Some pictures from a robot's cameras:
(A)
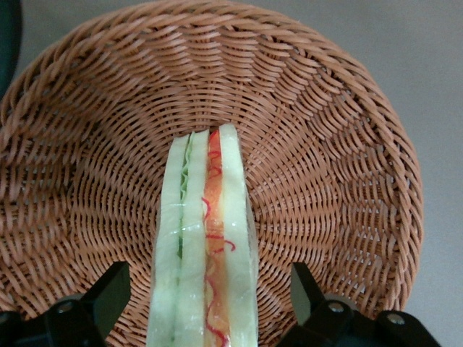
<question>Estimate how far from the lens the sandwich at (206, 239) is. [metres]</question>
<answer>0.144</answer>
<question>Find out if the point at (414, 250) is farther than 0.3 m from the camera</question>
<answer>nope</answer>
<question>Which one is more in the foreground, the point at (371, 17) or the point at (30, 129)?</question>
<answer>point at (30, 129)</answer>
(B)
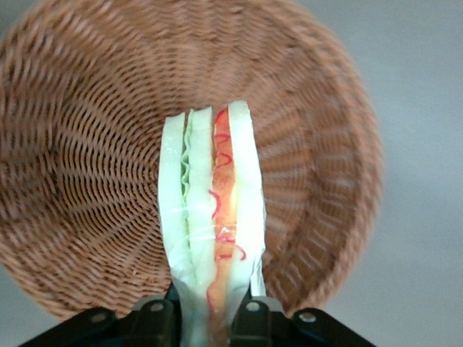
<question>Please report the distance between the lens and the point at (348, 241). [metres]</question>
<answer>0.239</answer>
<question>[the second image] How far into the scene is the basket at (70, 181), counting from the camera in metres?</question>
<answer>0.271</answer>
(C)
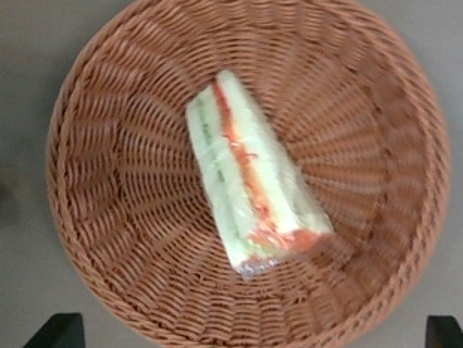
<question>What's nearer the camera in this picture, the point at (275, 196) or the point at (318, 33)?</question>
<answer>point at (275, 196)</answer>
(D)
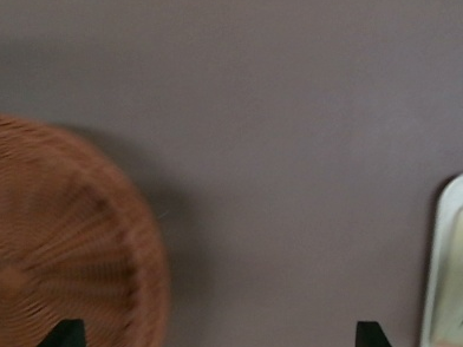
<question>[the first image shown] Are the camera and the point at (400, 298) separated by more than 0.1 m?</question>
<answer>yep</answer>
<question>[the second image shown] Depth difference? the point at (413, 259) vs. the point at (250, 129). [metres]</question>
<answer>0.161</answer>
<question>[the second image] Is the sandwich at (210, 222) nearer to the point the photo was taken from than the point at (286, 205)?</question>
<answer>yep</answer>
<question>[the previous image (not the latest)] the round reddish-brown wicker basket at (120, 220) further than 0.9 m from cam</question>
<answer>nope</answer>
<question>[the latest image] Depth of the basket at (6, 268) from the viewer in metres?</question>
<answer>0.434</answer>
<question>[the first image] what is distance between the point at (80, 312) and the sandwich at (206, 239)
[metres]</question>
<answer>0.062</answer>
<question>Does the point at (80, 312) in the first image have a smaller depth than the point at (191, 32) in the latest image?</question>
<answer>yep</answer>
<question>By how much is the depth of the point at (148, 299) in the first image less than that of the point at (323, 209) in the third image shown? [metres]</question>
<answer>0.214</answer>
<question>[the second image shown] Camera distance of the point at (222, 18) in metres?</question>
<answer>0.220</answer>
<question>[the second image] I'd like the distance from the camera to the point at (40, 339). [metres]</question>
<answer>0.098</answer>
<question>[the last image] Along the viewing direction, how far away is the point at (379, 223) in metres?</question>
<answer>0.420</answer>
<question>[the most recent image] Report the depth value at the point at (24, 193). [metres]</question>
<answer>0.429</answer>
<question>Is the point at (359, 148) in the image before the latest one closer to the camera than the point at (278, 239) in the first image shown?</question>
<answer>nope</answer>
